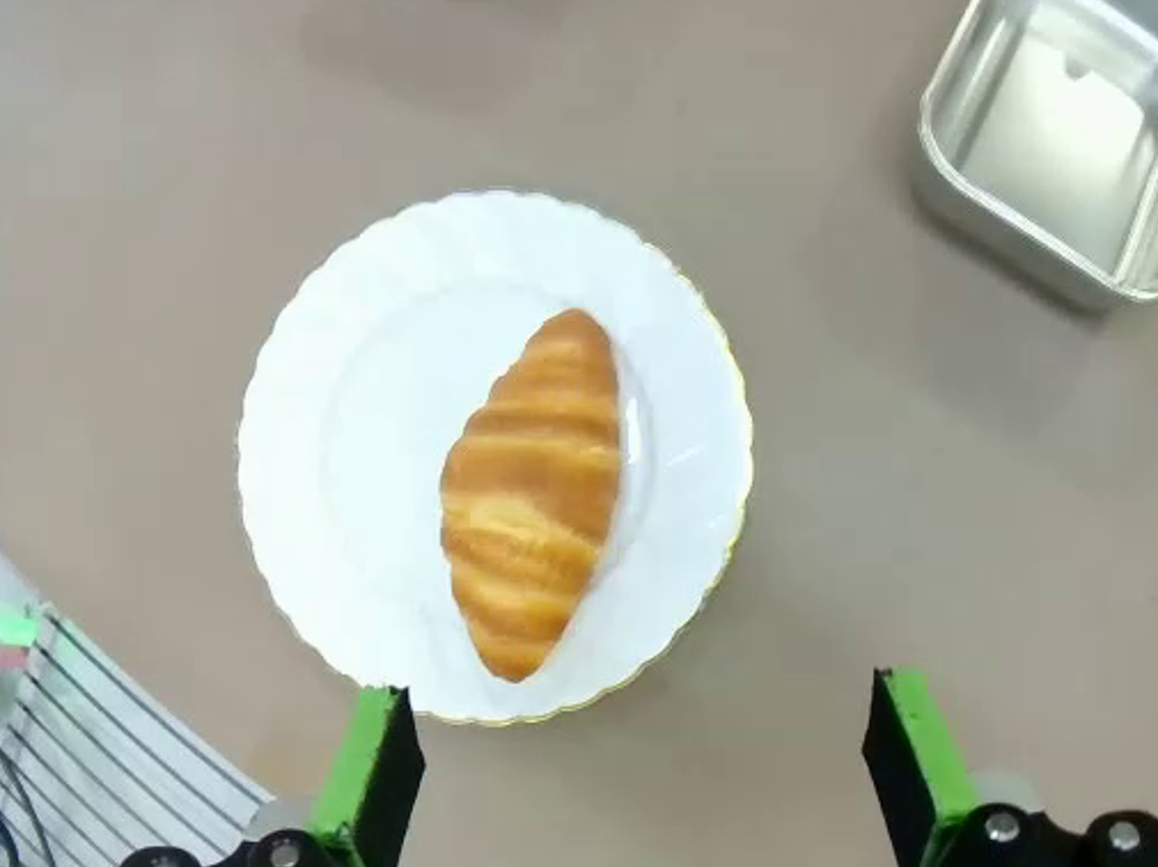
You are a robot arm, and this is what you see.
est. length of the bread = 0.13 metres
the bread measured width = 0.07 metres
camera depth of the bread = 0.30 metres
